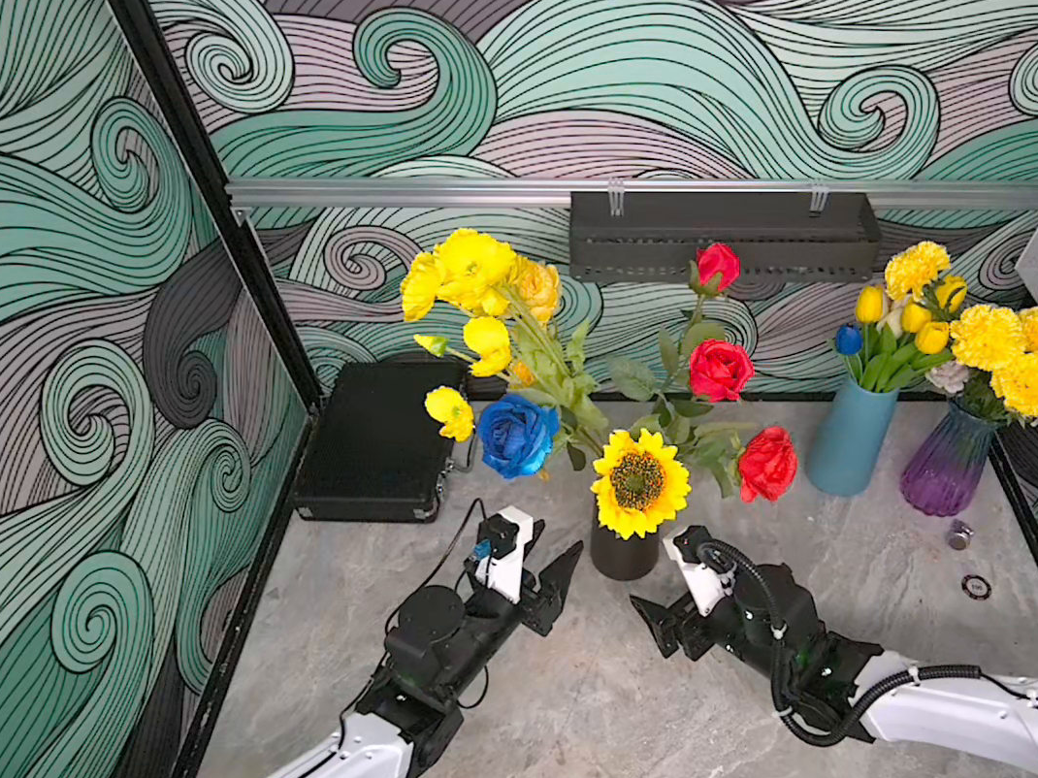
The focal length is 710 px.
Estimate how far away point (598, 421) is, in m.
0.736
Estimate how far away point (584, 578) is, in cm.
101.5
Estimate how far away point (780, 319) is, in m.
1.169
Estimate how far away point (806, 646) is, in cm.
65.2
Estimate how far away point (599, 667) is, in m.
0.922
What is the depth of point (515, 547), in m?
0.672
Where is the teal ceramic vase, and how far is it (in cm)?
(846, 452), 102.4 cm
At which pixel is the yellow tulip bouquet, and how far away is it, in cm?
(882, 347), 89.3 cm
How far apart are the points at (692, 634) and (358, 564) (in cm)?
54.1
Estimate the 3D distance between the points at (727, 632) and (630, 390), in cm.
26.7
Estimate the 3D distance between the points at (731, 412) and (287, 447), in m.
0.763
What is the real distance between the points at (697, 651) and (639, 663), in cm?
18.3
